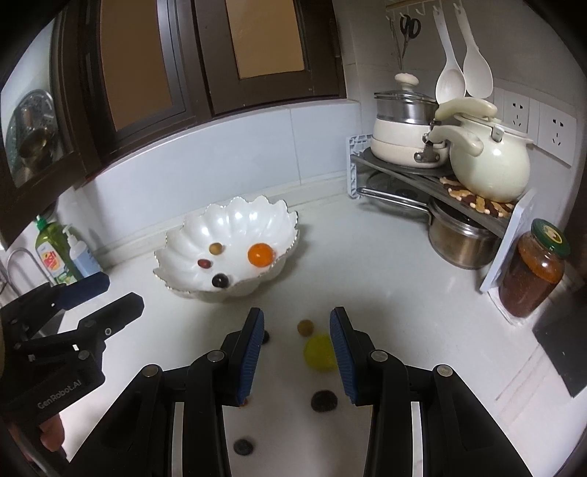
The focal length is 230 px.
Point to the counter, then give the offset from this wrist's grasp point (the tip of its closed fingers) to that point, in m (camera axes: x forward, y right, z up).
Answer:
[385, 301], offset (0.189, 0.133, -0.038)

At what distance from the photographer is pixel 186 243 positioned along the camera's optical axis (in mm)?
452

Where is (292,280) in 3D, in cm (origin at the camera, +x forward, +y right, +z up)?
(38.0, -0.7, -4.7)

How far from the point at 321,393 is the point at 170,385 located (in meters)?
0.20

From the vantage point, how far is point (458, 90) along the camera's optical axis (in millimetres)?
242

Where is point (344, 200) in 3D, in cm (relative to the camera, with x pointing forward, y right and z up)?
(56.9, 12.4, 13.3)

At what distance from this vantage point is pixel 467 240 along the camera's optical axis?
297 mm

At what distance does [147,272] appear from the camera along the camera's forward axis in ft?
1.48

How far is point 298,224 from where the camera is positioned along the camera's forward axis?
507 mm

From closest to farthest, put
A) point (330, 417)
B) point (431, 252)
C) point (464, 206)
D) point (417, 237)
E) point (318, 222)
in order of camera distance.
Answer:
point (330, 417)
point (464, 206)
point (431, 252)
point (417, 237)
point (318, 222)

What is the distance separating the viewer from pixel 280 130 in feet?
1.53

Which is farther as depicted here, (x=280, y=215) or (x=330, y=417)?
(x=280, y=215)

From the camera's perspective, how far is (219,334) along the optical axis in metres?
0.31

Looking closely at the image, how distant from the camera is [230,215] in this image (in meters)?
0.50

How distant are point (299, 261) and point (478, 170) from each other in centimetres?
34.4

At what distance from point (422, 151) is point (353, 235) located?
8.61 inches

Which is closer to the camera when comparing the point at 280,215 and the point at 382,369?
the point at 382,369

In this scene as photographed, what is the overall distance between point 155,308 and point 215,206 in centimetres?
26.5
